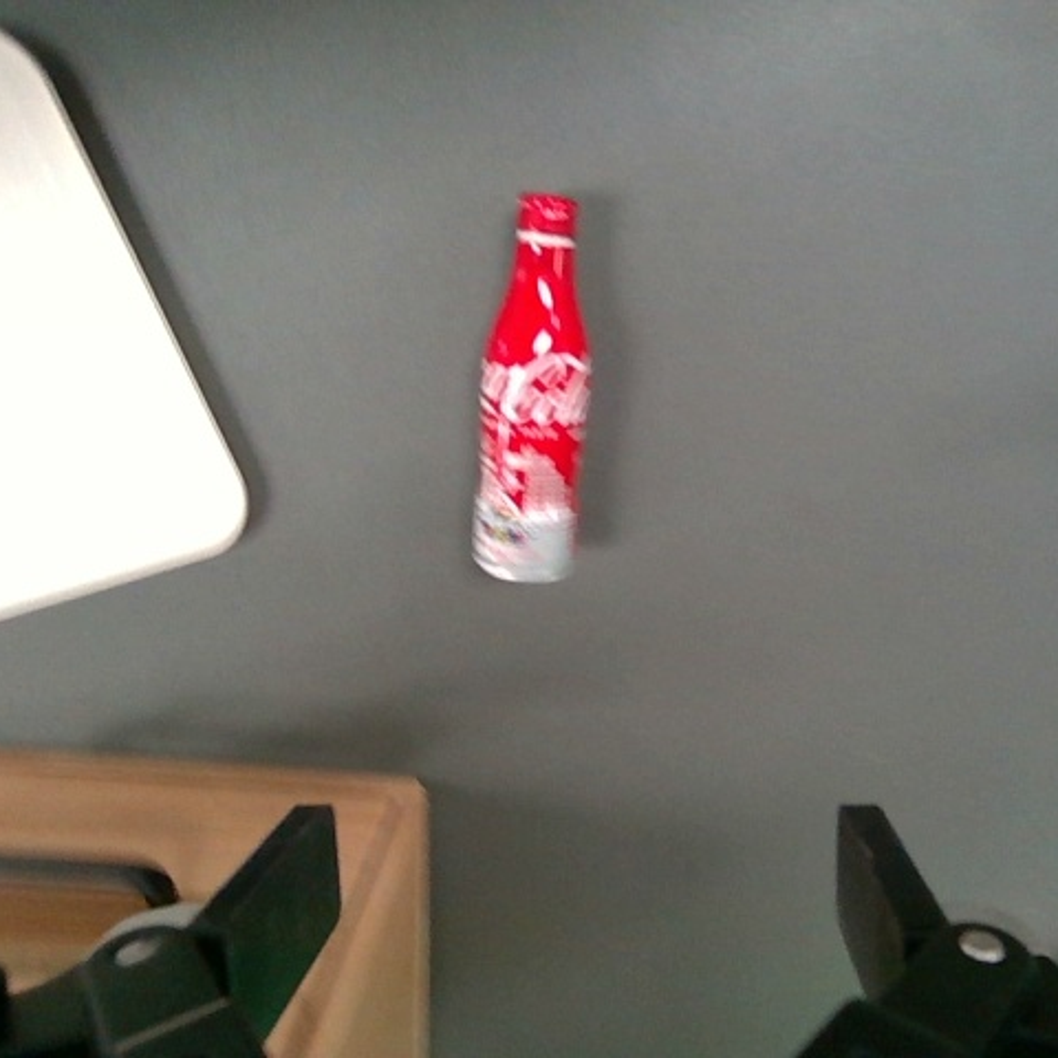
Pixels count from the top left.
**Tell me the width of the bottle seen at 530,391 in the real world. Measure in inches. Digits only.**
2.1

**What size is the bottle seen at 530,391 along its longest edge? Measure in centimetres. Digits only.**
18.8

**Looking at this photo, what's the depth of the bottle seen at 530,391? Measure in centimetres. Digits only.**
40.1

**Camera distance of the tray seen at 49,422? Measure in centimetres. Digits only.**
44.8

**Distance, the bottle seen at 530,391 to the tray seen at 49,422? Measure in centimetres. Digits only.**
26.6

